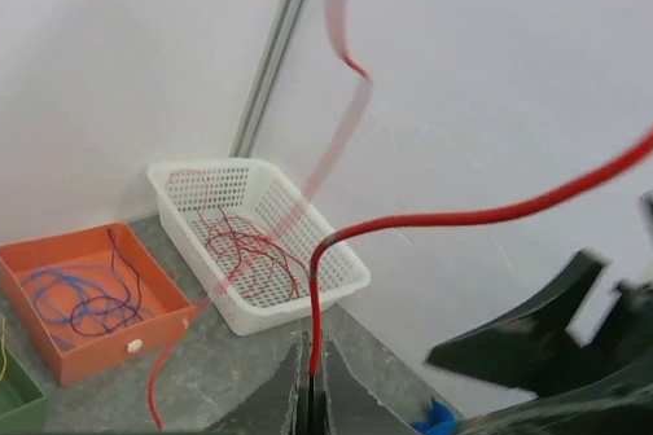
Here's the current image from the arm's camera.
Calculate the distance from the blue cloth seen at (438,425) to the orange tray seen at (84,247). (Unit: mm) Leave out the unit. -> 593
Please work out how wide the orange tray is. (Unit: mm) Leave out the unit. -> 193
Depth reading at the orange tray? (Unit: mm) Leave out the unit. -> 754
